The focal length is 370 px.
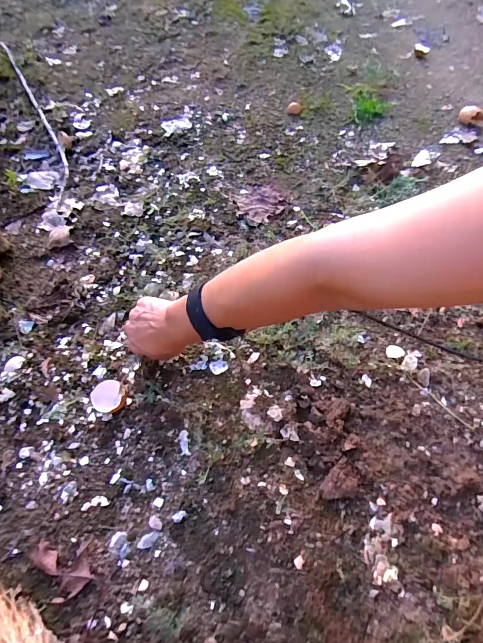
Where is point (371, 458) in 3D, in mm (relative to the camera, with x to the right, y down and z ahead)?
(168, 178, 473)

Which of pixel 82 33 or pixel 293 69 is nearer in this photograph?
pixel 293 69

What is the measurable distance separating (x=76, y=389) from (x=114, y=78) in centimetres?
100.0

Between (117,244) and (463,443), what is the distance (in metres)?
0.66

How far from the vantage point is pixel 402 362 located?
1.762 feet

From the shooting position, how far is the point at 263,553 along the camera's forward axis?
425 millimetres

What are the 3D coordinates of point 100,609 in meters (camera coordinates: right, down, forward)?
(-0.156, 0.319, 0.405)

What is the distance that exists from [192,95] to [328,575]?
3.774ft

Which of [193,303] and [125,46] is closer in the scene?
[193,303]

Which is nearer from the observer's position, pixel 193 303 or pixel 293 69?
pixel 193 303

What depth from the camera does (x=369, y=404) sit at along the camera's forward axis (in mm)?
514

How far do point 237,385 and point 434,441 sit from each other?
0.908 feet

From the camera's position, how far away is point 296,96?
1031 millimetres

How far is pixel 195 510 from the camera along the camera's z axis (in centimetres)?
45.5

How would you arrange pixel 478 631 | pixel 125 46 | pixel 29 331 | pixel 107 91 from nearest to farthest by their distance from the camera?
pixel 478 631
pixel 29 331
pixel 107 91
pixel 125 46

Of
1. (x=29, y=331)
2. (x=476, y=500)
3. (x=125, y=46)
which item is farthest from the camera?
(x=125, y=46)

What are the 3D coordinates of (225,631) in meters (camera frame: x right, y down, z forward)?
(-0.017, 0.328, 0.387)

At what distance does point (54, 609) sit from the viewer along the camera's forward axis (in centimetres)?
40.5

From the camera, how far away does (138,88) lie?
3.542ft

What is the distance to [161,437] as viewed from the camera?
1.657 ft

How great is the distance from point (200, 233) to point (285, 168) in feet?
0.89

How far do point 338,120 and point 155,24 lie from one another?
0.82 metres

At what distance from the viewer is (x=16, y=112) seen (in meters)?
1.01
